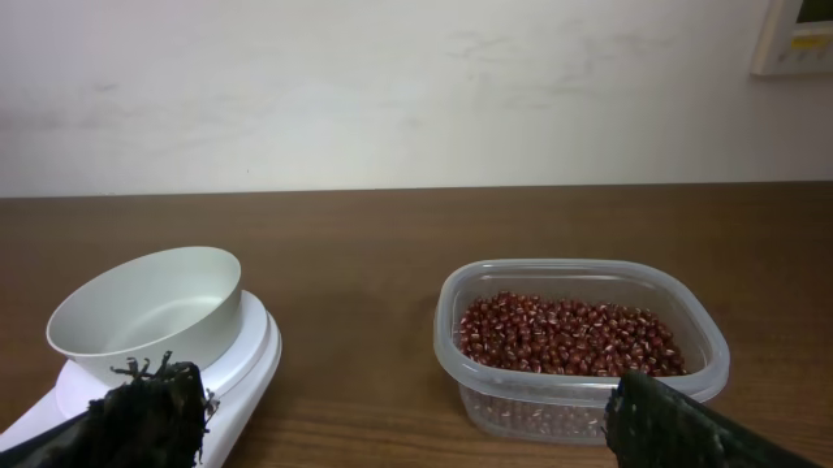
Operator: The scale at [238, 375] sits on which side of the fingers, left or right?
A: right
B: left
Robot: B: left
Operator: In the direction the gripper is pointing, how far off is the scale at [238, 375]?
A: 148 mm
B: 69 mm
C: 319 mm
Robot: A: 148 mm
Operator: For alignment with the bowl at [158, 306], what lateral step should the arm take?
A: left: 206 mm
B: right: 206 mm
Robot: A: left: 206 mm
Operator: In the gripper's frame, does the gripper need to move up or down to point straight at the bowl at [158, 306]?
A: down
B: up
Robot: A: down
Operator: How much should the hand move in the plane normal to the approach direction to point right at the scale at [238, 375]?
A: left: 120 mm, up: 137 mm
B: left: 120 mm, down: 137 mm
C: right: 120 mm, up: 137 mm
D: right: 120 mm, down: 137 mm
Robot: B: left: 120 mm, down: 137 mm
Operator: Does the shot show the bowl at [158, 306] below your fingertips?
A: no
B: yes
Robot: A: no
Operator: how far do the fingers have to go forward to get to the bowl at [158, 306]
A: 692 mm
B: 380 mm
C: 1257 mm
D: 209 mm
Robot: D: 209 mm
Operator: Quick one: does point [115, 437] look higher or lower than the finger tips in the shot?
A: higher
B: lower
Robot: B: lower
